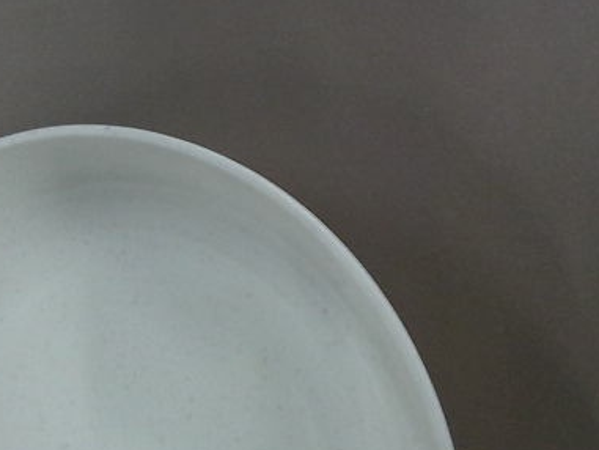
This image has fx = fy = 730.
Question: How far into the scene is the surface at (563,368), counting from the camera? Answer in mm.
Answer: 174

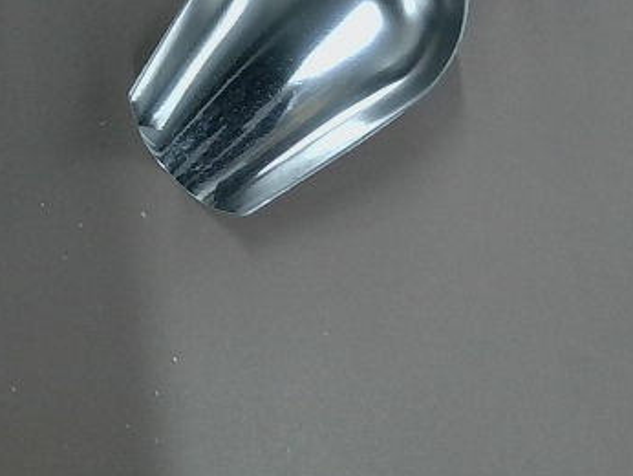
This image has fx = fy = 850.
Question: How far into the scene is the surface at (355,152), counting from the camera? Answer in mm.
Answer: 361

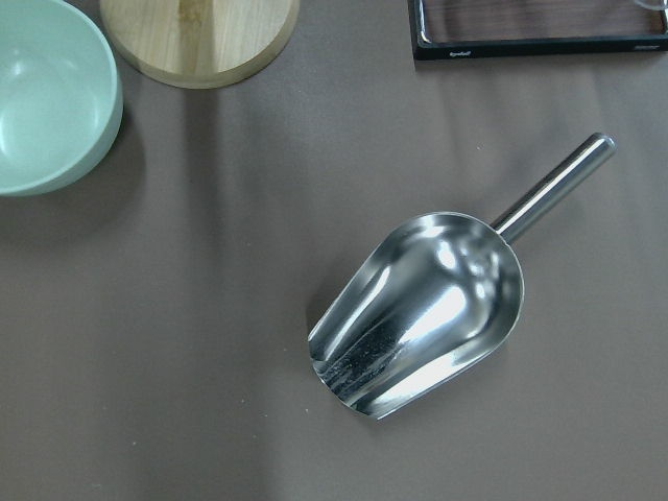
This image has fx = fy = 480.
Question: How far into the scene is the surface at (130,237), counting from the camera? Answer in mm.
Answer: 339

